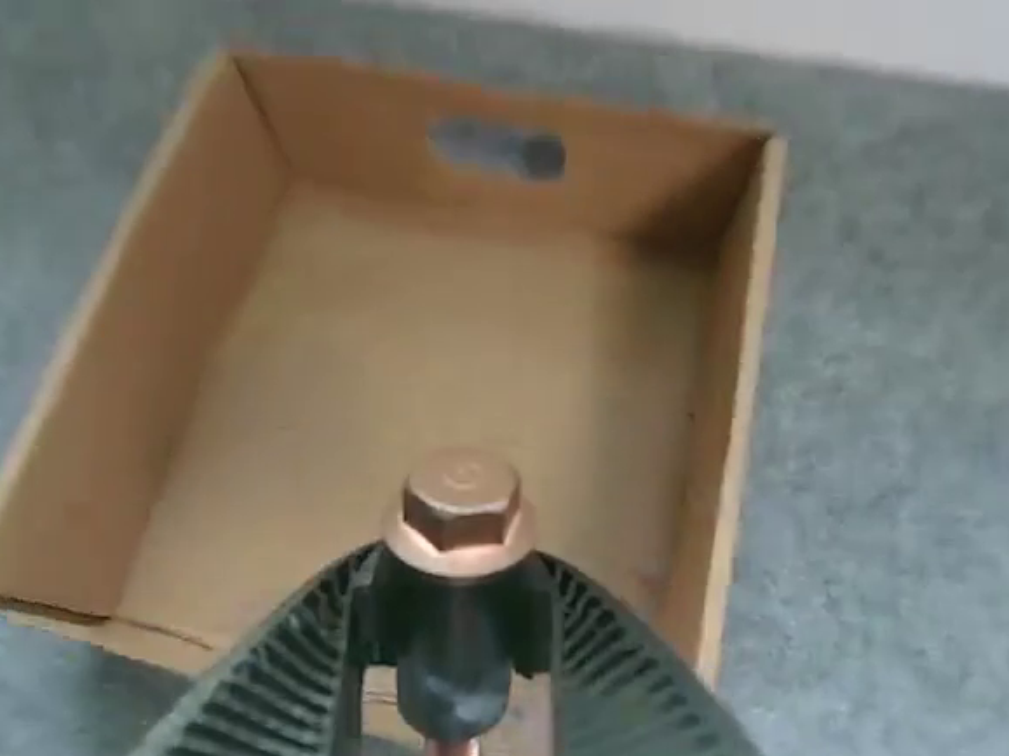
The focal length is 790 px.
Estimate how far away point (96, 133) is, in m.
0.34
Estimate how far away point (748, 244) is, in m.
0.24
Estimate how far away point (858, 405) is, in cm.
27.9
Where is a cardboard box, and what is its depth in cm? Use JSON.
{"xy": [368, 269], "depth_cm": 30.8}
